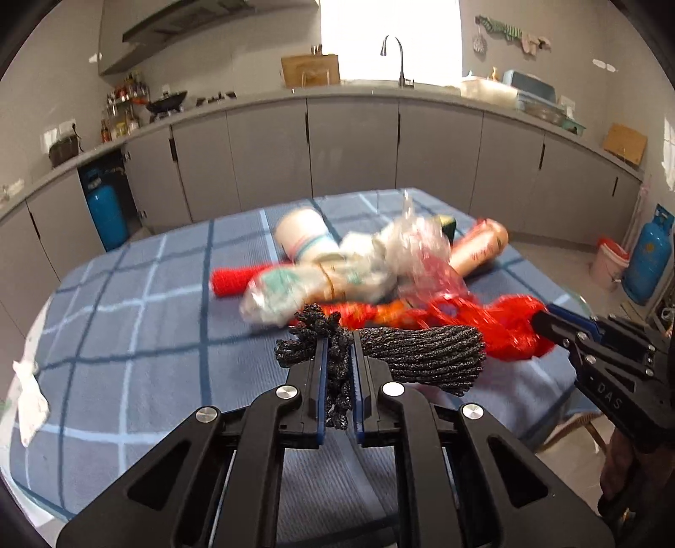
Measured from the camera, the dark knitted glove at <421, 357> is 12.4 cm away.
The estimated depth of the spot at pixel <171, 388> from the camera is 20.1 cm.
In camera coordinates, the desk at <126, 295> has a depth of 30.9 cm.
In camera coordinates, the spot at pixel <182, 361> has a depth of 22.8 cm.
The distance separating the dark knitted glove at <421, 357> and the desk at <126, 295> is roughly 41.2 cm.
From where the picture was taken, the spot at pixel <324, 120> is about 106.2 cm away.
